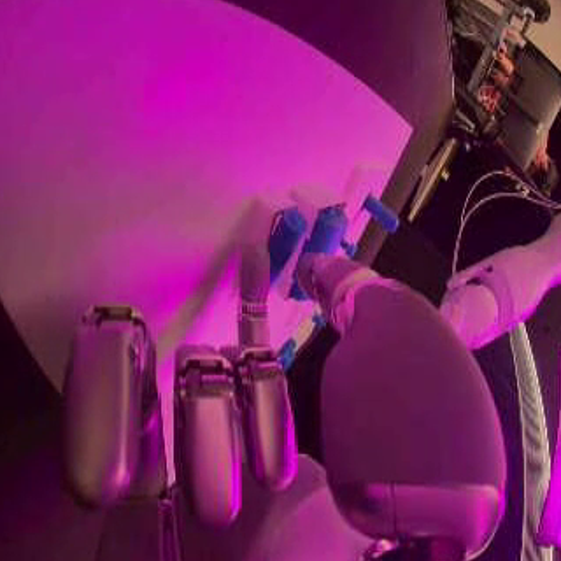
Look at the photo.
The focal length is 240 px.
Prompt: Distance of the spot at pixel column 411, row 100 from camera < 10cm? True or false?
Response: False.

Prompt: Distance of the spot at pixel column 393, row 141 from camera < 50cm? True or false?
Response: True.

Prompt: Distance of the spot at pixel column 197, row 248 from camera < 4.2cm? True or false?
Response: False.

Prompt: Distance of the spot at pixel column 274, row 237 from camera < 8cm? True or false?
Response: False.

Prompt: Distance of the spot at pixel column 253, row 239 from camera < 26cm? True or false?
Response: True.

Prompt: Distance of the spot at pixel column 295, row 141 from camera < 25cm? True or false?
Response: True.

